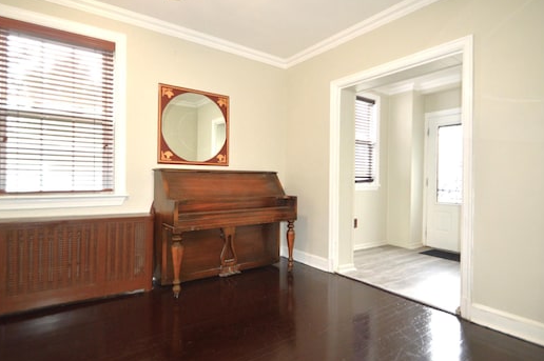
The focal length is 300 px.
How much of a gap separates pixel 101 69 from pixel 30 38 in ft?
1.80

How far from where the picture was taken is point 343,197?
11.3ft

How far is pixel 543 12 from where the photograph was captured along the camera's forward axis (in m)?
1.94

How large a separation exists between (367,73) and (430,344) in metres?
2.39

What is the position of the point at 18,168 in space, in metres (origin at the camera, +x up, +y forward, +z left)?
(0.10, 2.43, 2.07)

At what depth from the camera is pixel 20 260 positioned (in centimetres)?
226

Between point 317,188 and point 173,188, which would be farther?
point 317,188

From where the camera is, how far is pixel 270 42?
136 inches

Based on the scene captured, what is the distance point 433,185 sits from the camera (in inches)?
184

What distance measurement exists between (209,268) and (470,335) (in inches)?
89.8

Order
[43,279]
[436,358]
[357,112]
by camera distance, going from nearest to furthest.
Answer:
[436,358] → [43,279] → [357,112]

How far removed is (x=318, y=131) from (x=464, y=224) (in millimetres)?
1823

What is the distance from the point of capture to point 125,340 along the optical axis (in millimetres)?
1954

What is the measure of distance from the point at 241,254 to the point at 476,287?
2.19m

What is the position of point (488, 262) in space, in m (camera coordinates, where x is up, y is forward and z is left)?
(-0.60, 2.19, -1.58)

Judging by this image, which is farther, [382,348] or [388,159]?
[388,159]

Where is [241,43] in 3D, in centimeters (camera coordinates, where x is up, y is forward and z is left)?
(161, 348, 35)

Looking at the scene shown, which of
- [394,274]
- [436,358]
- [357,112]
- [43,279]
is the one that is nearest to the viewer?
[436,358]

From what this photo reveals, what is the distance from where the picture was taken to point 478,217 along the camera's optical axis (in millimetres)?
2236

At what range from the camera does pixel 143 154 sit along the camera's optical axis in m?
2.99

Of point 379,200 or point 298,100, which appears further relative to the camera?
point 379,200

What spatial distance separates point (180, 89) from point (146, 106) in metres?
0.42

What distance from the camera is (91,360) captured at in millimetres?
1728
